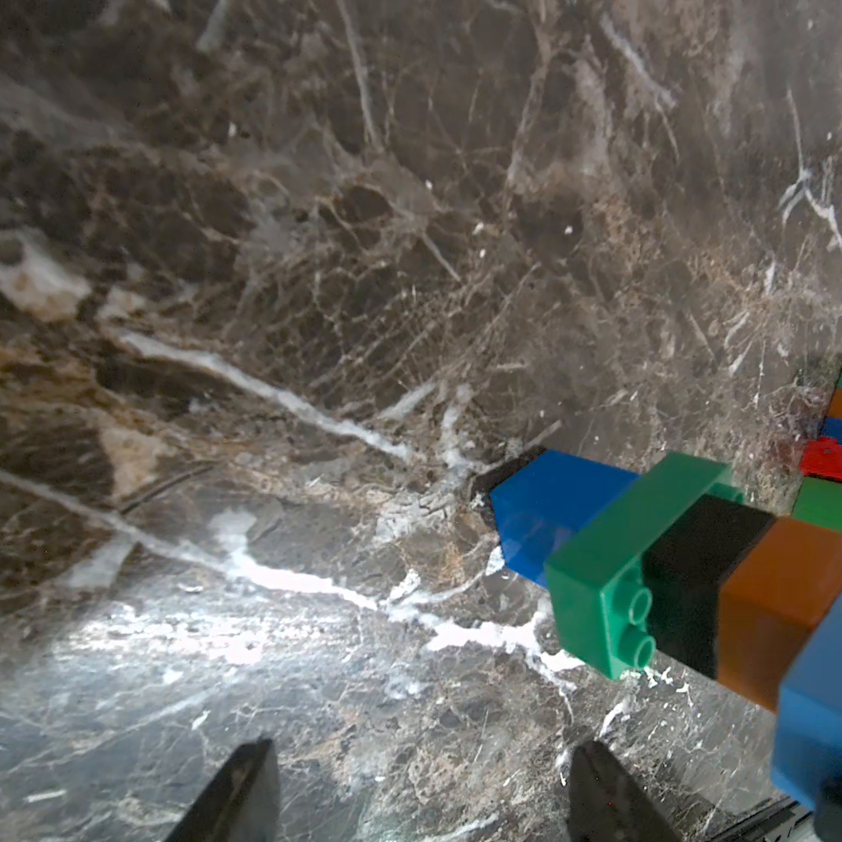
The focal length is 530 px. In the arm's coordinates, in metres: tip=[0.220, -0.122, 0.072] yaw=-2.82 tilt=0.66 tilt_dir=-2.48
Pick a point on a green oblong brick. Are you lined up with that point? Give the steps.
Green oblong brick: at (601, 597)
Where the gripper would land if lowered vertically: (280, 614)
Gap right in the image ≈ 0.062 m
Gap up in the image ≈ 0.010 m
Image right, in the arm's axes = (cos(yaw), sin(yaw)) = (cos(-2.82), sin(-2.82)) = (-0.949, -0.316)
Image up, in the arm's axes = (-sin(yaw), cos(yaw)) = (0.316, -0.949)
Move = gap right · image right + gap up · image up = 0.062 · (-0.949, -0.316) + 0.010 · (0.316, -0.949) = (-0.056, -0.029) m
New position = tip + move = (0.220, -0.122) + (-0.056, -0.029) = (0.164, -0.151) m
Length of the move = √((-0.056)² + (-0.029)²) = 0.063 m
Lined up (within 0.02 m)? 0.063 ≥ 0.02, so no
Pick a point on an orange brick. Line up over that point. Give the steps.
Orange brick: at (789, 578)
Where the gripper would land if lowered vertically: (280, 614)
Gap right in the image ≈ 0.087 m
Gap up in the image ≈ 0.021 m
Image right, in the arm's axes = (cos(yaw), sin(yaw)) = (cos(-2.82), sin(-2.82)) = (-0.949, -0.316)
Image up, in the arm's axes = (-sin(yaw), cos(yaw)) = (0.316, -0.949)
Move = gap right · image right + gap up · image up = 0.087 · (-0.949, -0.316) + 0.021 · (0.316, -0.949) = (-0.076, -0.047) m
New position = tip + move = (0.220, -0.122) + (-0.076, -0.047) = (0.144, -0.169) m
Length of the move = √((-0.076)² + (-0.047)²) = 0.089 m
Already lined up (within 0.02 m)? 0.089 ≥ 0.02, so no
